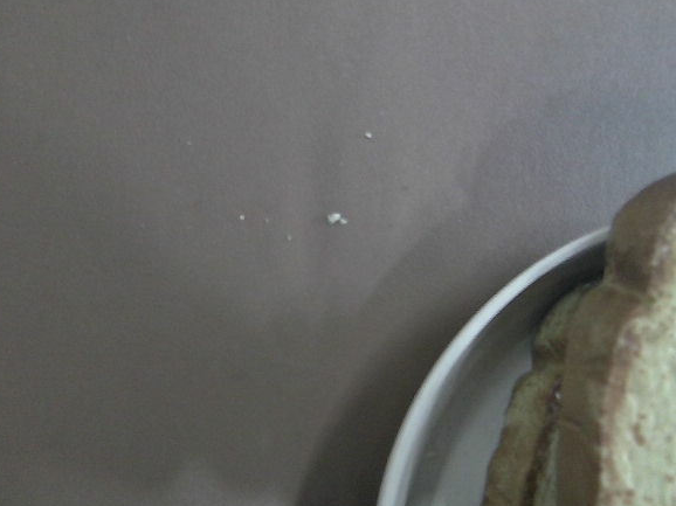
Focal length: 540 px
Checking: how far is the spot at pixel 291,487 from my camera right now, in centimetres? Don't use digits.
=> fifteen centimetres
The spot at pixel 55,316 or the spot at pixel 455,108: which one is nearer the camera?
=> the spot at pixel 55,316
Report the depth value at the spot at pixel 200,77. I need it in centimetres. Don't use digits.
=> fourteen centimetres
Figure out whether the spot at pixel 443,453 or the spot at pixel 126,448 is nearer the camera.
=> the spot at pixel 126,448
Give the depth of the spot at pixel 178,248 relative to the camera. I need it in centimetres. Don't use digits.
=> fourteen centimetres
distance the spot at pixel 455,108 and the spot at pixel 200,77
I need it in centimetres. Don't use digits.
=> seven centimetres
